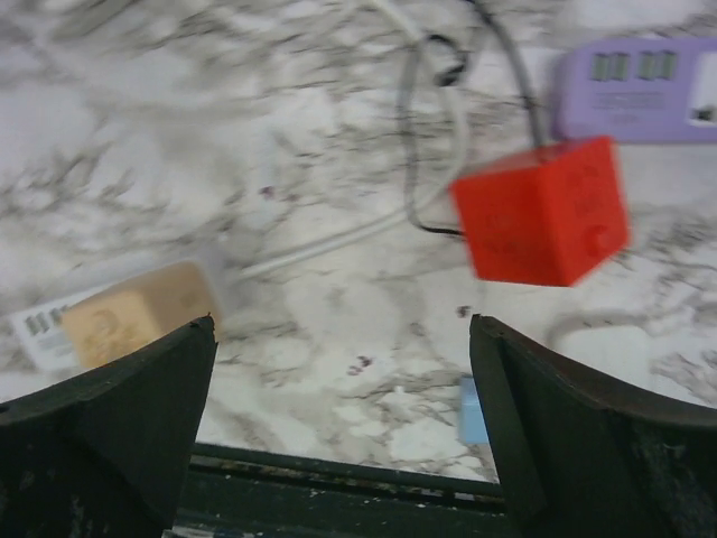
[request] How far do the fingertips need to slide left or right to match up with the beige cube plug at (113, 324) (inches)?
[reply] Left by 4.8 in.
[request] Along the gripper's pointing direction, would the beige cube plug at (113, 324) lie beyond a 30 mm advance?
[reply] Yes.
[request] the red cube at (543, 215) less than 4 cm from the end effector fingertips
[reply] No.
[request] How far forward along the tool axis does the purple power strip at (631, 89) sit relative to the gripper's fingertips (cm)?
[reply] Approx. 13.0 cm.
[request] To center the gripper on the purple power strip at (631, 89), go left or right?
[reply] Right.
